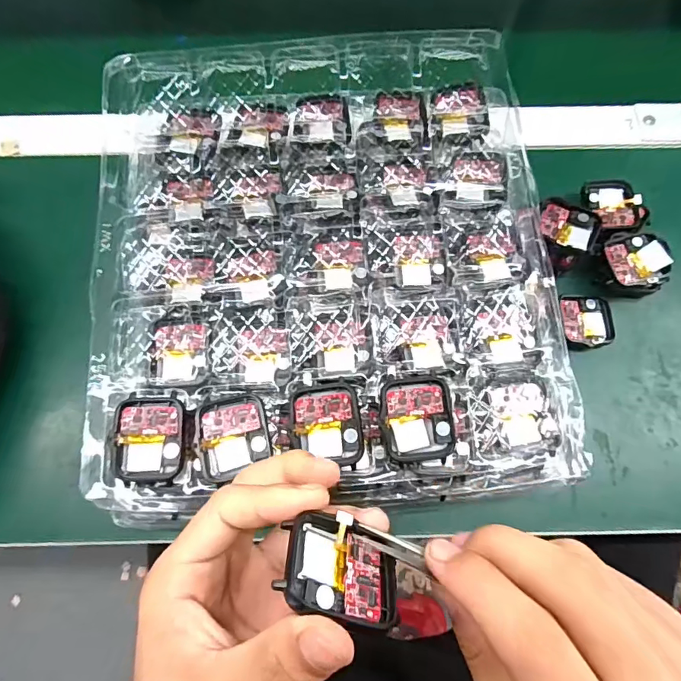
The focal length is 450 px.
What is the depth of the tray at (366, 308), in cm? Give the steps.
Endpoints: (84, 416), (585, 416)
Actual size ≈ 30.8 cm
Size in pixels = 585 - 84 = 501 px
Depth = focal length · actual size / size in pixels = 450 · 30.8 / 501 = 27.7 cm
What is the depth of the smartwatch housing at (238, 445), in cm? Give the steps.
Endpoints: (211, 403), (228, 482)
Actual size ≈ 4.3 cm
Size in pixels = √((228 - 211)² + (482 - 403)²) = 81 px
Depth = focal length · actual size / size in pixels = 450 · 4.3 / 81 = 23.9 cm
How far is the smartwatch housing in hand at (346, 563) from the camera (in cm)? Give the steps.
Endpoints: (274, 582), (395, 581)
Actual size ≈ 4.5 cm
Size in pixels = √((395 - 274)² + (582 - 581)²) = 121 px
Depth = focal length · actual size / size in pixels = 450 · 4.5 / 121 = 16.7 cm
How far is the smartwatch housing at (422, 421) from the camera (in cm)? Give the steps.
Endpoints: (418, 380), (417, 462)
Actual size ≈ 4.4 cm
Size in pixels = √((418 - 417)² + (462 - 380)²) = 82 px
Depth = focal length · actual size / size in pixels = 450 · 4.4 / 82 = 24.1 cm
